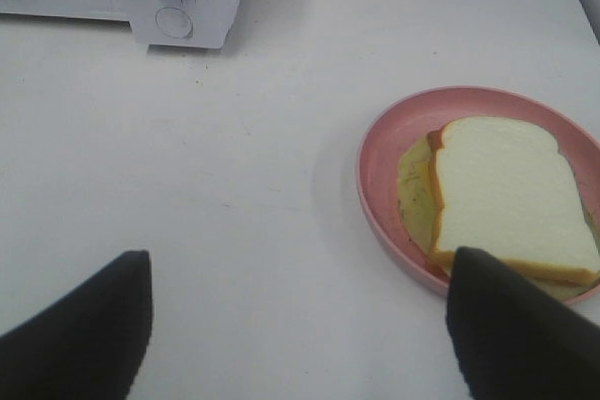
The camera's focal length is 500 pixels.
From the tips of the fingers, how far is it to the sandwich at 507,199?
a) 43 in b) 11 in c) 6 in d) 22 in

b

